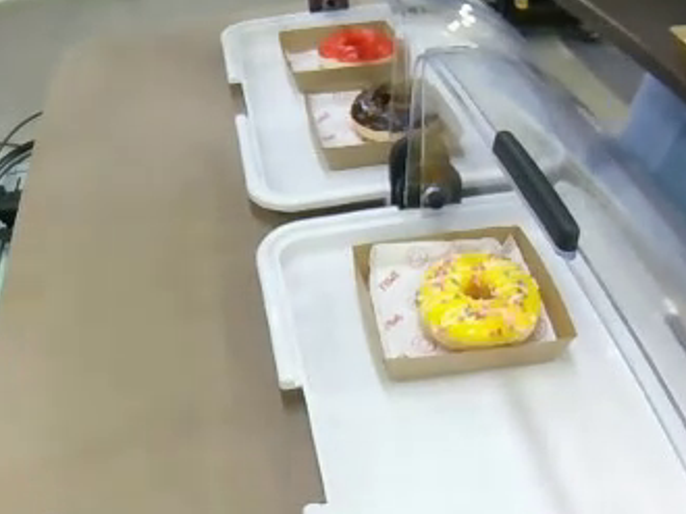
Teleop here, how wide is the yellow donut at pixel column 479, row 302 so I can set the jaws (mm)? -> 90 millimeters.
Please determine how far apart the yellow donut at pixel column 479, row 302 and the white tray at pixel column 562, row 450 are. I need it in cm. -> 12.5 centimeters.
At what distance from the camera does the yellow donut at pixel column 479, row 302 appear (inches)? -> 20.8 inches.
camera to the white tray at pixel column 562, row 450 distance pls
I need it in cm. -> 46.6 centimeters.
